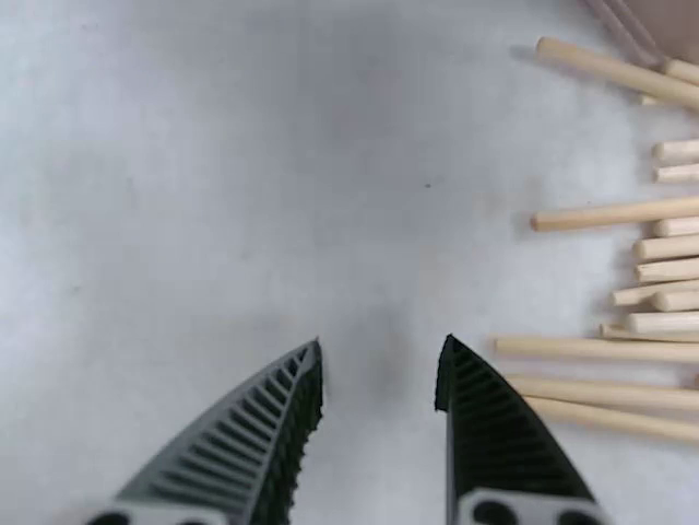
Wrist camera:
the point at (122, 184) camera depth (centimeters) = 14.3
the point at (52, 503) compared to the point at (469, 423), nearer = point at (469, 423)
the point at (81, 48) z-depth (centimeters) = 14.7
the point at (52, 503) ↔ the point at (469, 423) distance (centimeters) = 12.0
estimated 3D distance, the point at (687, 368) to the point at (122, 184) (centimeters) = 16.2
